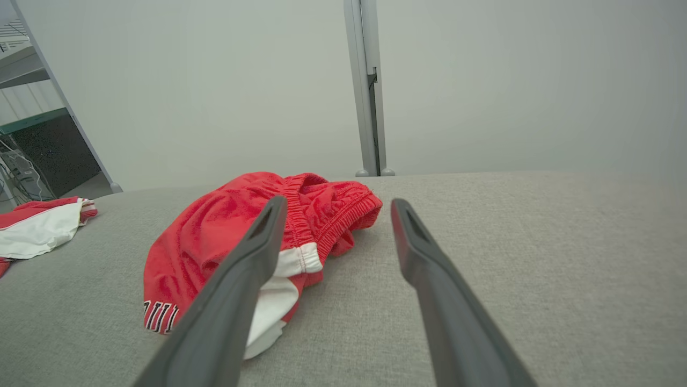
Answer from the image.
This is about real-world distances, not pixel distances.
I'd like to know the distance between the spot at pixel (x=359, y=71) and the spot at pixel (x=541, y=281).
54.5 cm
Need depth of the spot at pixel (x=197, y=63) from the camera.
67.3 cm
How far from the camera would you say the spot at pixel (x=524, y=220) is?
27.0 cm
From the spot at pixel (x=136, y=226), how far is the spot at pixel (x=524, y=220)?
50.7 cm
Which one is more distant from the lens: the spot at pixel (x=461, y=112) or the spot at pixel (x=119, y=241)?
the spot at pixel (x=461, y=112)
